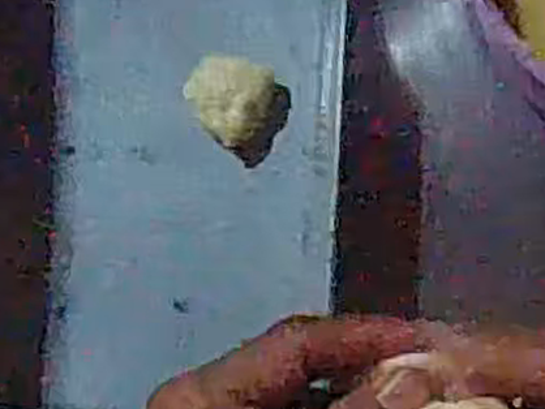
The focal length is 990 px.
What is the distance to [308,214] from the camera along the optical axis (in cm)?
54.3

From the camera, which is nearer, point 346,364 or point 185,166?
point 346,364

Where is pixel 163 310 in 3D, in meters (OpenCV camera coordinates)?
(-0.058, 0.056, 0.530)

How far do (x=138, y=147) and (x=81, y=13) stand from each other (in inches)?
3.43

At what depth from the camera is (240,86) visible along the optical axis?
0.542 m

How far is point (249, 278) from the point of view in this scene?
0.536 metres

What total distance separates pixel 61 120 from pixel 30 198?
48mm

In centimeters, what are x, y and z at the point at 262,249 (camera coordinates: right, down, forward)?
(-0.6, 2.4, 54.0)

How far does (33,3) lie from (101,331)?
0.629 ft

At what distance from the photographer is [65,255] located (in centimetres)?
53.3

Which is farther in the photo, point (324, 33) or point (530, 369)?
point (324, 33)

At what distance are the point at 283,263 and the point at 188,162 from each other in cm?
7.9

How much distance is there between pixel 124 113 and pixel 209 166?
0.189 ft

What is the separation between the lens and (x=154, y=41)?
22.36 inches

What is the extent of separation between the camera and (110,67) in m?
0.562

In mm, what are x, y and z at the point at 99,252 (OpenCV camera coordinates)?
(-94, 25, 537)

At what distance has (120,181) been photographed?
0.551 meters

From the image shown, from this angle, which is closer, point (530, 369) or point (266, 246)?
point (530, 369)

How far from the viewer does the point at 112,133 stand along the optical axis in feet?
1.826

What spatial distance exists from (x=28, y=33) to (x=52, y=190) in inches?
3.68

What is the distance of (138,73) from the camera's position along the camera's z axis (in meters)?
0.564
